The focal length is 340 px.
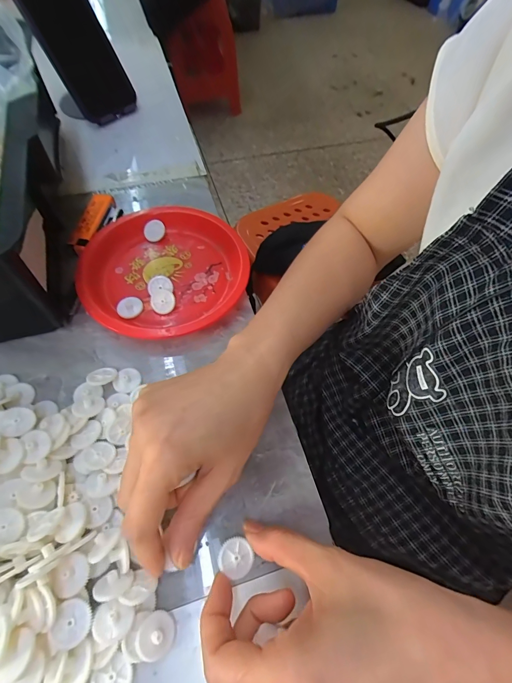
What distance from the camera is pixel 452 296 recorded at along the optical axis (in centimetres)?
21.7

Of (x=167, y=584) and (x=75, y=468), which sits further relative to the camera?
(x=75, y=468)

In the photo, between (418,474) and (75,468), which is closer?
(75,468)

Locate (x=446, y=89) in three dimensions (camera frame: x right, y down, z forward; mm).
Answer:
(127, -168, 224)

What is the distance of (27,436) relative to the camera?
226mm

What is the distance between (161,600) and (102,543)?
0.050 meters

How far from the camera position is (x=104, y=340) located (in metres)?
0.288

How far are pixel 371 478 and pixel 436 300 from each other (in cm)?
18.3

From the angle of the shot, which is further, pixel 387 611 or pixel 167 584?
pixel 167 584

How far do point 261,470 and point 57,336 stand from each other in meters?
0.206

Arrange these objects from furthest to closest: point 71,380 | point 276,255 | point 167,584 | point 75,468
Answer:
point 276,255, point 71,380, point 75,468, point 167,584

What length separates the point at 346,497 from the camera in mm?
334

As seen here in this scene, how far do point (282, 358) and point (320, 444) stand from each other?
197 millimetres

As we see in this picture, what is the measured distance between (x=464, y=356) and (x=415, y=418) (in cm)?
5.9

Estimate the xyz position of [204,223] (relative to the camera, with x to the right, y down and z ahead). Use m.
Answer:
(-0.053, -0.122, 0.346)

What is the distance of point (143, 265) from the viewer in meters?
0.330

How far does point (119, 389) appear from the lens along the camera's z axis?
0.877 ft

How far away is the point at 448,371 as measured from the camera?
0.740 ft

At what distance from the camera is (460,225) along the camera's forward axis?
19.1 centimetres

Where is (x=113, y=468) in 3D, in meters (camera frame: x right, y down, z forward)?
(-0.097, 0.086, 0.229)

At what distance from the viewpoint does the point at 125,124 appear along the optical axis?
461mm

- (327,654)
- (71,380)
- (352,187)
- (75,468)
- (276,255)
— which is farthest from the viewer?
(352,187)

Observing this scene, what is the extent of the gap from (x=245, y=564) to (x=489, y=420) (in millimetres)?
176
